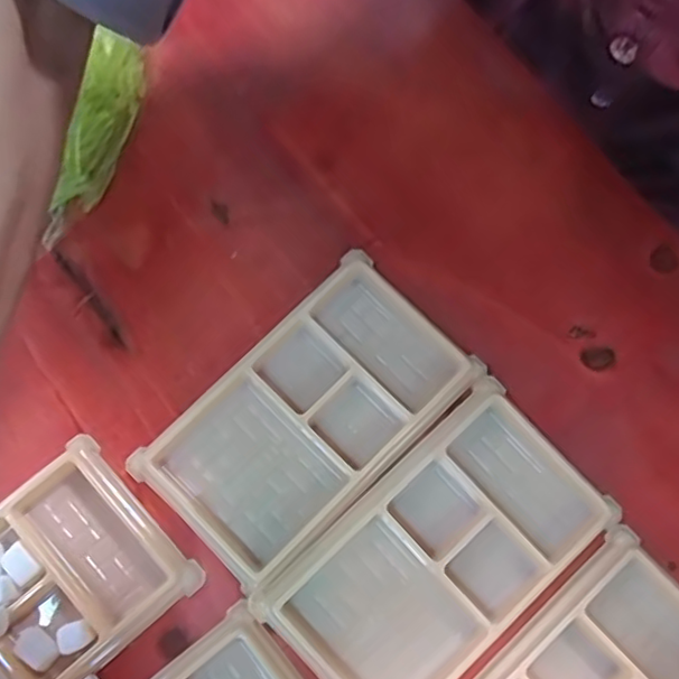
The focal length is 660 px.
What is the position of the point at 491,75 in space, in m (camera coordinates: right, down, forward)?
(0.072, -0.125, 0.344)

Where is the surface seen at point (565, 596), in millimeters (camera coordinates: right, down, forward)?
(90, 104, 261)

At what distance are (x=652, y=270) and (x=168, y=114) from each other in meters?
0.233

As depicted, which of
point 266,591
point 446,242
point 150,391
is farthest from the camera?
point 446,242

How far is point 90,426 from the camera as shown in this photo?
273mm

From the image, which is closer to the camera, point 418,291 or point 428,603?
point 428,603

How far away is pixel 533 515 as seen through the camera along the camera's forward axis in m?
0.272

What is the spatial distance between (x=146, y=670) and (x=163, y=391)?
0.114 meters

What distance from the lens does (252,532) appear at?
265mm

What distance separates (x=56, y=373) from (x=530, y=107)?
10.00 inches

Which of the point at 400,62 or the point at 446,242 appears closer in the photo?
the point at 446,242

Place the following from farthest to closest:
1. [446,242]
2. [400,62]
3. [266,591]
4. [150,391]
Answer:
[400,62] > [446,242] > [150,391] > [266,591]

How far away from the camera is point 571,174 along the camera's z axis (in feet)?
1.075

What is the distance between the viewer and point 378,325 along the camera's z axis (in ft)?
0.964

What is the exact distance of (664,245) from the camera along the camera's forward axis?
31.6 cm

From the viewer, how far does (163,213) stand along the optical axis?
0.306m

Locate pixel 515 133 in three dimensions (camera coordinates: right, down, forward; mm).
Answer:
(83, -95, 334)

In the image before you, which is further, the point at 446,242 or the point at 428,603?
the point at 446,242

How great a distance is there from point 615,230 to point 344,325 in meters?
0.133

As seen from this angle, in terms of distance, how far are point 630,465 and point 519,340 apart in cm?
7.1

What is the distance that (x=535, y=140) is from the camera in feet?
1.095

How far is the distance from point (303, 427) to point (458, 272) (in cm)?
10.0

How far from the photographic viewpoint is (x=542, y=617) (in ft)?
0.845
